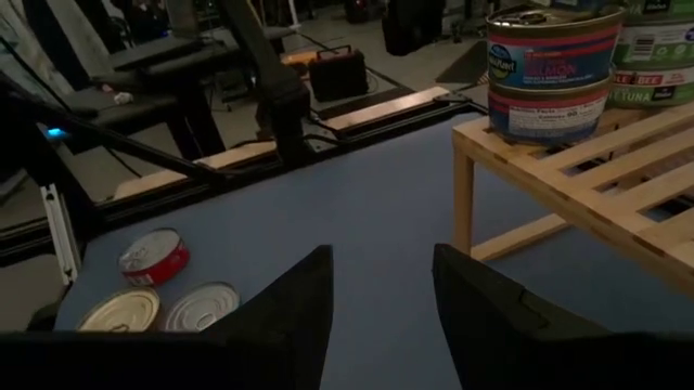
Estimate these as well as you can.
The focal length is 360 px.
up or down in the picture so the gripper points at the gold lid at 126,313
down
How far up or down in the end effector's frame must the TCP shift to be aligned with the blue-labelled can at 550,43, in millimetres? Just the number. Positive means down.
-69
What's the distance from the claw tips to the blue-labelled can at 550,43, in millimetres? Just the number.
199
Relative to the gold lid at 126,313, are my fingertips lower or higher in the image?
higher
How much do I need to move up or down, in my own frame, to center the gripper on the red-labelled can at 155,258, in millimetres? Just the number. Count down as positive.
179
